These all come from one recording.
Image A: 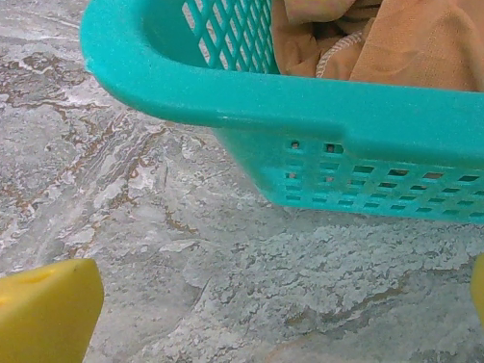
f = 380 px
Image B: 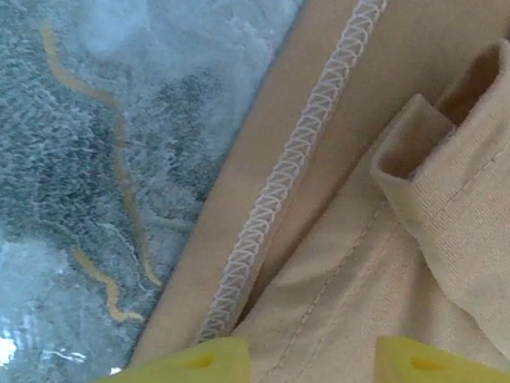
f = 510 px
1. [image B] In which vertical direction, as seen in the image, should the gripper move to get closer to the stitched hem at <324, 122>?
Up
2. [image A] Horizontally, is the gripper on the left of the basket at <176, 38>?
Nope
